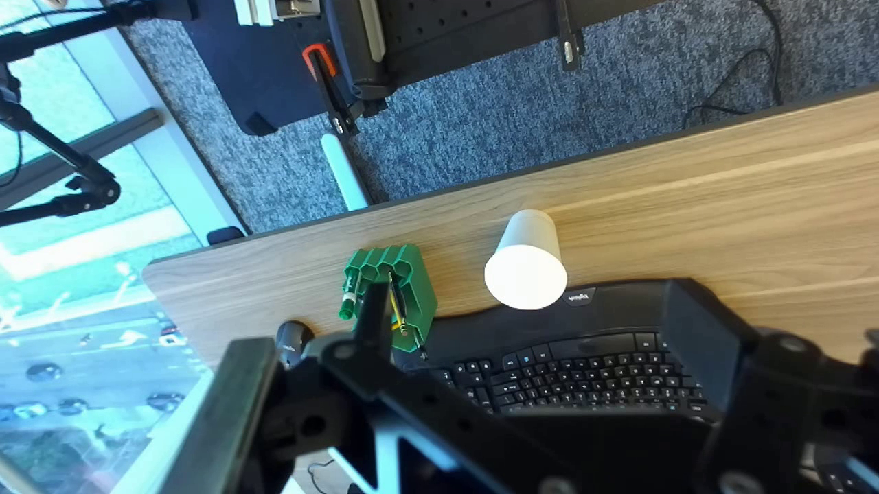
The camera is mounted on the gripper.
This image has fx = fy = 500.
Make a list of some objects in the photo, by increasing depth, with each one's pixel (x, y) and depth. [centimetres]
- white paper cup: [526, 270], 55.3 cm
- green marker: [349, 299], 65.8 cm
- green pen holder: [417, 300], 66.7 cm
- black keyboard: [600, 348], 68.1 cm
- black computer mouse: [292, 337], 82.8 cm

